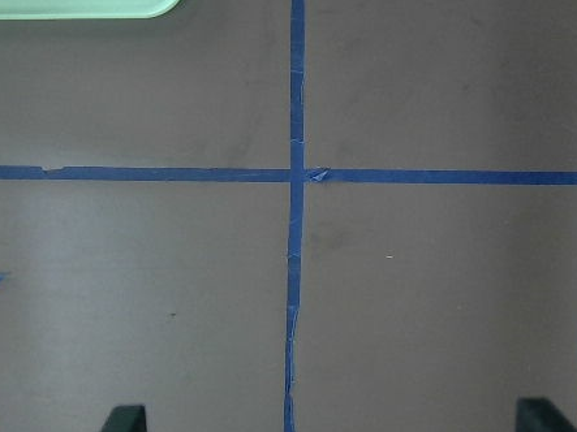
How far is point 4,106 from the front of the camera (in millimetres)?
438

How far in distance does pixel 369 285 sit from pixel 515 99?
17.7 cm

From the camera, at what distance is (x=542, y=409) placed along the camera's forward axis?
13.9cm

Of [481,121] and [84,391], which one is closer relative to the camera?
[481,121]

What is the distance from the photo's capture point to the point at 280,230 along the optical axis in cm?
46.0

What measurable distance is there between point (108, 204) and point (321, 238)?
0.162 metres

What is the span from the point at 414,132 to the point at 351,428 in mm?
241

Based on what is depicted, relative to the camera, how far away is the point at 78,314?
46.8 cm

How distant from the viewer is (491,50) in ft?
1.443

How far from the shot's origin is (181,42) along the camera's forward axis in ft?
1.422

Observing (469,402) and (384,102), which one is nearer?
(384,102)

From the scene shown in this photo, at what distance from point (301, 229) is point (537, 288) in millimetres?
189

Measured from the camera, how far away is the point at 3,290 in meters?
0.463

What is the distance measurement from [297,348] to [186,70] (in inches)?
8.98

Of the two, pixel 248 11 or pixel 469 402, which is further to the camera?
pixel 469 402

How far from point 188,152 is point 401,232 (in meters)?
0.172

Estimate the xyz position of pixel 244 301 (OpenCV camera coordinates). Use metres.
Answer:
(-0.034, 0.066, 0.469)

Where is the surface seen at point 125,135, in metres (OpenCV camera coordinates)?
(-0.120, -0.059, 0.445)

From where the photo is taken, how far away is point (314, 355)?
478mm

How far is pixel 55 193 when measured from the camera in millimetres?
451

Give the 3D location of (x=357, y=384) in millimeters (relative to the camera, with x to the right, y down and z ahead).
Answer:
(55, 134, 484)
